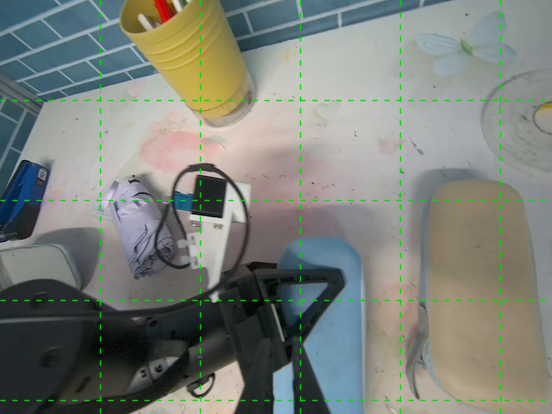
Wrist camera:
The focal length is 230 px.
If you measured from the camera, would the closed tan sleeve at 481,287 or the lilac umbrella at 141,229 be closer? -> the closed tan sleeve
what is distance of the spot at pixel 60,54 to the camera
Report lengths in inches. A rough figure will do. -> 20 inches
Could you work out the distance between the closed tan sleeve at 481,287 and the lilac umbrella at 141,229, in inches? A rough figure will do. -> 15 inches
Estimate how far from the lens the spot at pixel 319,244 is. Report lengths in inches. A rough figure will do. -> 7 inches
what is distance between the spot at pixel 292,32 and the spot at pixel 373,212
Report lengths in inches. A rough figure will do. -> 14 inches
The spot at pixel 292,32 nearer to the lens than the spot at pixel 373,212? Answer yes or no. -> no
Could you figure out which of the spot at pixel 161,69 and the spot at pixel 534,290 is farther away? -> the spot at pixel 161,69
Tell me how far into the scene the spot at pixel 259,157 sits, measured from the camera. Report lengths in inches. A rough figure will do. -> 14 inches
